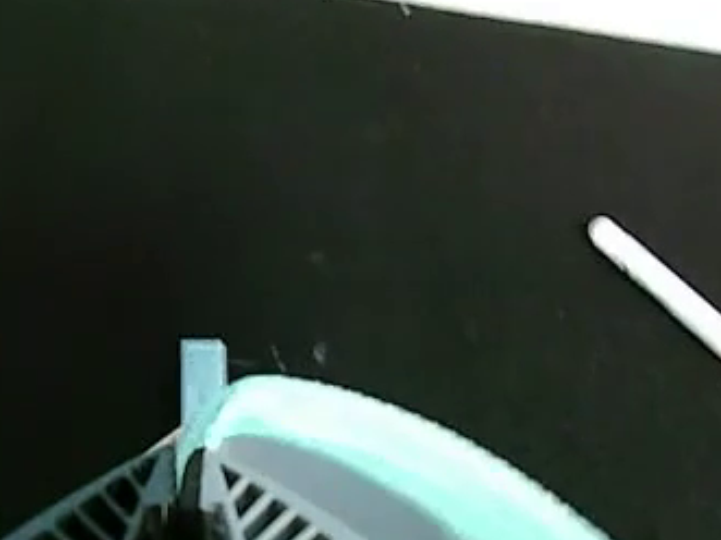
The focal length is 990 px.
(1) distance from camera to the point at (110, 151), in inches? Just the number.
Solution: 14.8
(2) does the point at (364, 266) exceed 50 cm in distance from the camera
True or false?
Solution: false
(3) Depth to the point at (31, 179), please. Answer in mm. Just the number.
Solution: 367
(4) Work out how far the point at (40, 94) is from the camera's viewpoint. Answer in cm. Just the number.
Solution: 38.5
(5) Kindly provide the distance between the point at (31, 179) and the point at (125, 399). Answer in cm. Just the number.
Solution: 9.8
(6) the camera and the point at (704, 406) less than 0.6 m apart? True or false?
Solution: true
